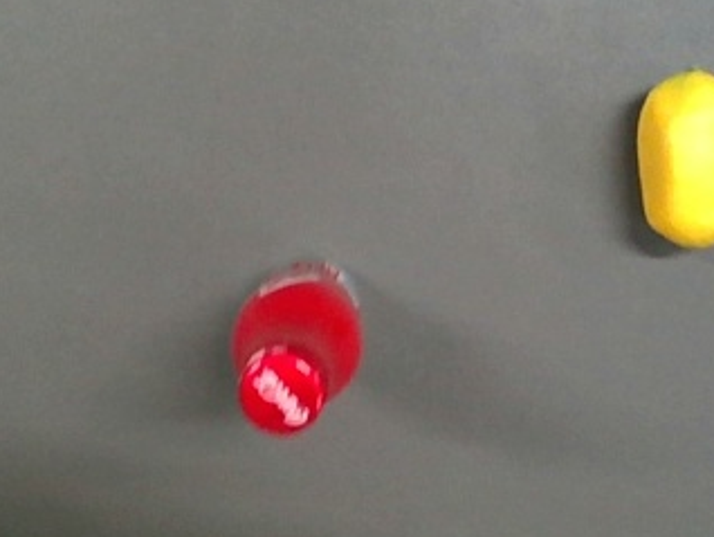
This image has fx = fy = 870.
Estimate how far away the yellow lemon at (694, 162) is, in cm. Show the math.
True size ≈ 8.2 cm
Edge pixels: (694, 70), (694, 246)
Size in the image = 246 − 70 = 176 px
Depth = focal length × true size / size in the image = 870 × 8.2 / 176 = 40.5 cm
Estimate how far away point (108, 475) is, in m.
0.463
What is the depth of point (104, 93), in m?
0.436
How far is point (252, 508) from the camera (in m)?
0.465
